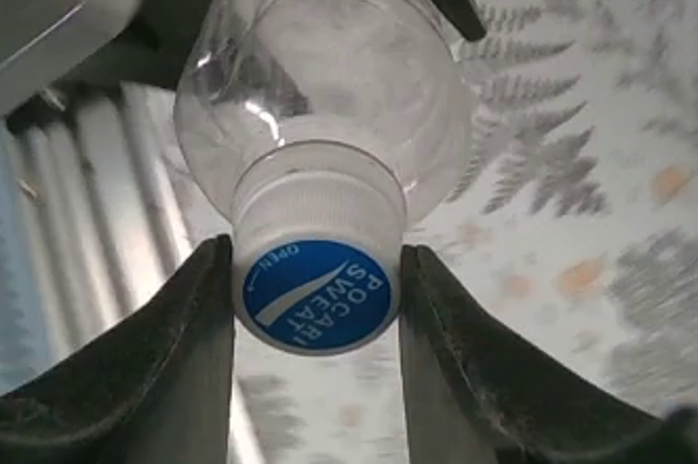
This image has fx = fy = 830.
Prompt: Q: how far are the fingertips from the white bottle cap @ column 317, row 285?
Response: 2.9 cm

